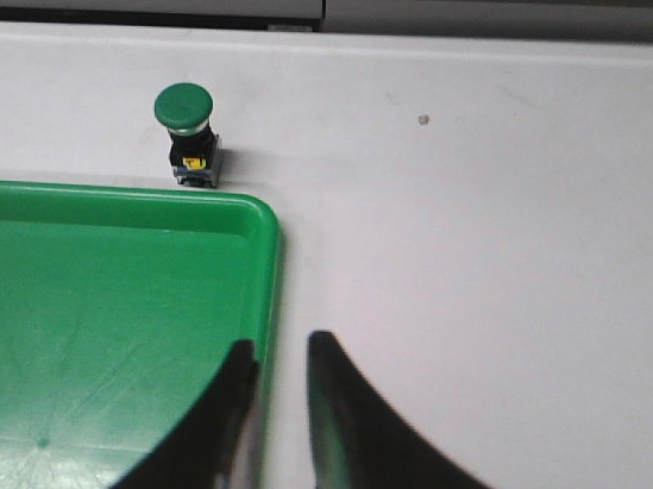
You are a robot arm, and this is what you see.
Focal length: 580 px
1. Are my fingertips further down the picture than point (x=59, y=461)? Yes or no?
No.
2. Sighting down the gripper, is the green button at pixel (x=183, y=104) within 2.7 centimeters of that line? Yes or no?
No
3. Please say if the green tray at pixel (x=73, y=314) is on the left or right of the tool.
Confirmed: left.
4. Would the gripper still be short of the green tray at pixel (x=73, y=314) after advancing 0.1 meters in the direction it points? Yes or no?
Yes
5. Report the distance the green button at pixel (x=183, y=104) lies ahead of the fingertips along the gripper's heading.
Close to 28.1 centimeters.
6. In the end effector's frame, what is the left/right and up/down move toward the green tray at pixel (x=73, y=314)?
Move the gripper 13.9 centimeters to the left and 12.4 centimeters down.
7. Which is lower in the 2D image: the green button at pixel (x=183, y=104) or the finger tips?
The finger tips are lower in the 2D image.
